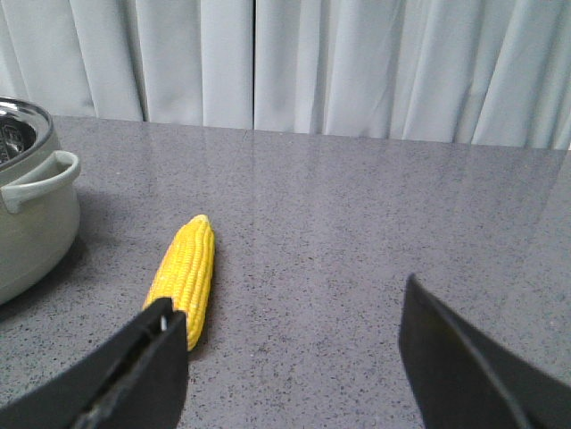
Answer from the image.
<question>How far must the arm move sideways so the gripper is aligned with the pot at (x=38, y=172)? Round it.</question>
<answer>0.21 m left</answer>
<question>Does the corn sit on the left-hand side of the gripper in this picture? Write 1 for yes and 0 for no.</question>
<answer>1</answer>
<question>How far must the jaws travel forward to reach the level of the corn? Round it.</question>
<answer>approx. 0.23 m</answer>
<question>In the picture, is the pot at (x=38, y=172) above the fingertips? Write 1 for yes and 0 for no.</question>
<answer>1</answer>
